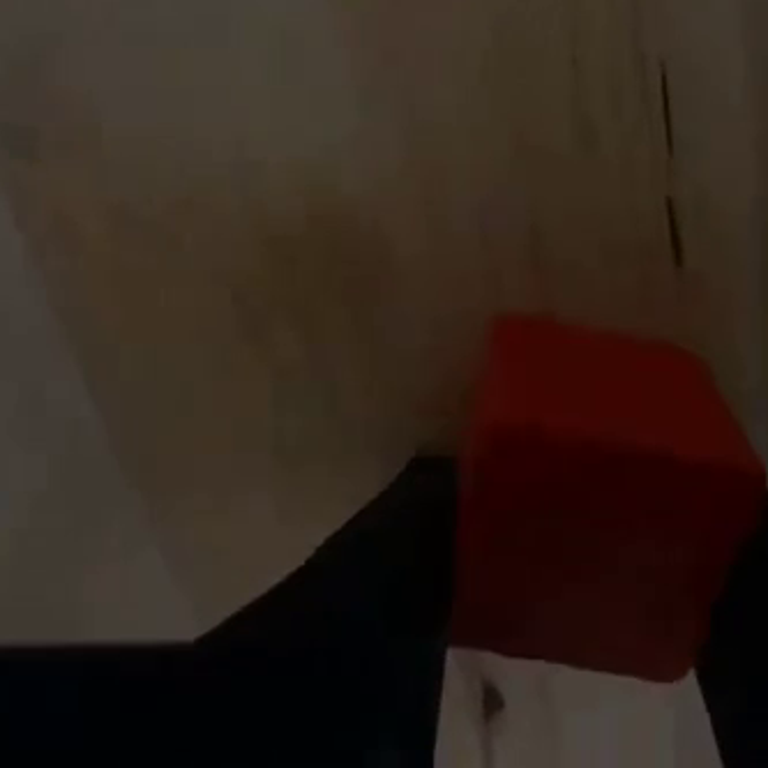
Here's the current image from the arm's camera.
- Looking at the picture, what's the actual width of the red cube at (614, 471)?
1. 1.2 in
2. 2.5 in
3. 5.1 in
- 1.
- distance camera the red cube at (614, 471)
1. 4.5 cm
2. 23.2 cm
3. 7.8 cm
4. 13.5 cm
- 3.
